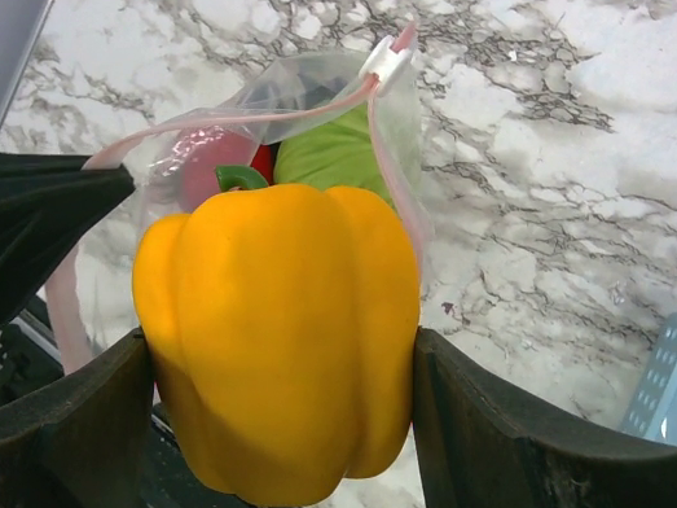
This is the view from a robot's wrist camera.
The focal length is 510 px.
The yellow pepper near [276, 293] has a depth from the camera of 113 mm.
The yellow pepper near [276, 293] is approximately 69 mm in width.
